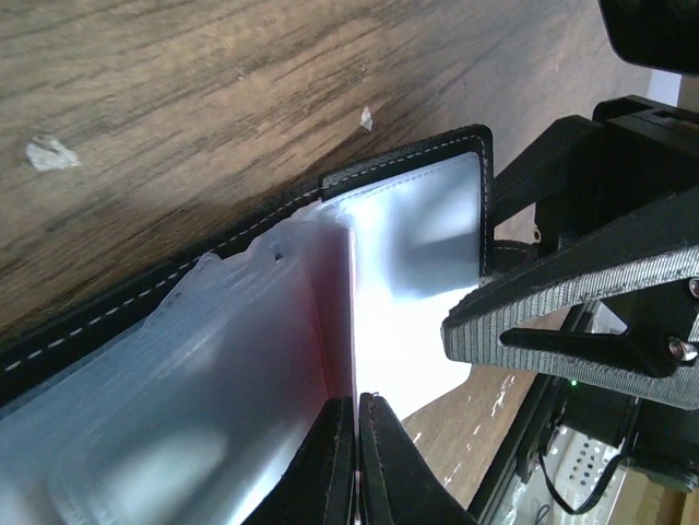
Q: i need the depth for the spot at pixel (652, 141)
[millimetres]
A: ~123 mm.
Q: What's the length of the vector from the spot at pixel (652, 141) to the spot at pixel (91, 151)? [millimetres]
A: ~142 mm.
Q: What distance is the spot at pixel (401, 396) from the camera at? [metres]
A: ~0.152 m.
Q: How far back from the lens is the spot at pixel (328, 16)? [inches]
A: ~3.8 in.
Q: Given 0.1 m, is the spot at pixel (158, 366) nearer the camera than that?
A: Yep.
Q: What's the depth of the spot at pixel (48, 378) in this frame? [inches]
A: ~2.7 in.
